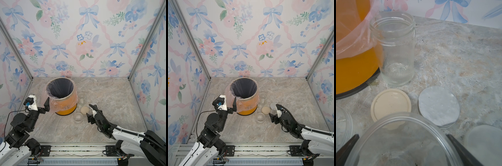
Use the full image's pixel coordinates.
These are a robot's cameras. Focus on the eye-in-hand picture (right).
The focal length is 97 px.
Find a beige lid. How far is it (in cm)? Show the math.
Position in the image: (391, 104)
Edge pixels: (370, 108), (408, 97)
Size in pixels = √((408 - 370)² + (108 - 97)²) = 40 px
Real size ≈ 7.9 cm
Depth = focal length × real size / size in pixels = 97 × 7.9 / 40 = 19.2 cm
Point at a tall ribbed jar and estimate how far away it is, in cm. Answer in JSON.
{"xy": [397, 58], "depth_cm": 17.2}
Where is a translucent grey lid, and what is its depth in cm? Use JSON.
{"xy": [489, 145], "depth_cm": 16.3}
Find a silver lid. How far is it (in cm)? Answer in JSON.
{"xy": [438, 106], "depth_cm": 19.7}
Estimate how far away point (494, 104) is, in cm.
20.5
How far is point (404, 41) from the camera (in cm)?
15.4
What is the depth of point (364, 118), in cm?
19.7
